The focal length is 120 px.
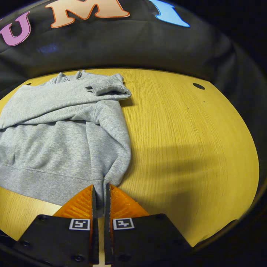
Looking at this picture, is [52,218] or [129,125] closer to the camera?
[52,218]

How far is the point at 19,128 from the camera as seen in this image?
178mm

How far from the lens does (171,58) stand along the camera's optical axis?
44.9 centimetres

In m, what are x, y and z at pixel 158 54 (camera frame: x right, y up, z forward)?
(0.150, 0.409, 0.438)

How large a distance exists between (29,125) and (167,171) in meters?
0.299

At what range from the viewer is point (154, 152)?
0.621 ft

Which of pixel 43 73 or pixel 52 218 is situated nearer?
pixel 52 218

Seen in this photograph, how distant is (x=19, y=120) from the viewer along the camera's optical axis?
0.182 metres

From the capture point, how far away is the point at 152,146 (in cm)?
19.8

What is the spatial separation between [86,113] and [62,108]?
0.064m

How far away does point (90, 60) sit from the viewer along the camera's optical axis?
1.482 feet

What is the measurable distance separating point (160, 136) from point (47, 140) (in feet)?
0.681

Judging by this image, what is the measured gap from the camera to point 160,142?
20.4 cm

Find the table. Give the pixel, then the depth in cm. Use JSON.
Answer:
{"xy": [189, 140], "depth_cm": 21.4}

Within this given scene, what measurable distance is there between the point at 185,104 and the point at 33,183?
1.287 feet

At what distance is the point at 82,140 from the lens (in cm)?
18.4

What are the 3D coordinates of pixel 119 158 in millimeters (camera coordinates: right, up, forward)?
(-19, -42, 171)

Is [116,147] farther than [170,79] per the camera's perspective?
No
